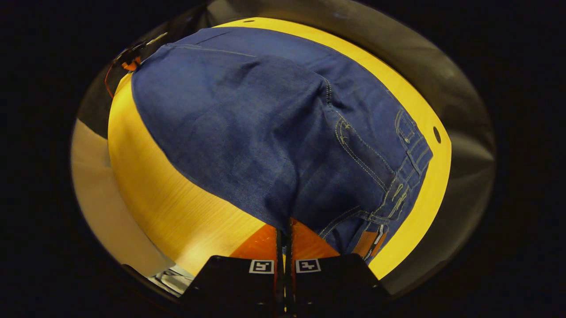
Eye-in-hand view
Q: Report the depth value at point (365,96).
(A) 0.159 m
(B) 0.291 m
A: (A)
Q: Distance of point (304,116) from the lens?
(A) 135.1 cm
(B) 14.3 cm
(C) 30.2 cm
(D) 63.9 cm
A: (B)
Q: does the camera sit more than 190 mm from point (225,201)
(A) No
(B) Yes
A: (A)
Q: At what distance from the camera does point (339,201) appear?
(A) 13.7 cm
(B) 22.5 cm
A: (A)
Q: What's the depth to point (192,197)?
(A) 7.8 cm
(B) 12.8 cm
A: (B)
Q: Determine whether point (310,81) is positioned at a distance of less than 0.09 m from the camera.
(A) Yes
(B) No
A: (B)
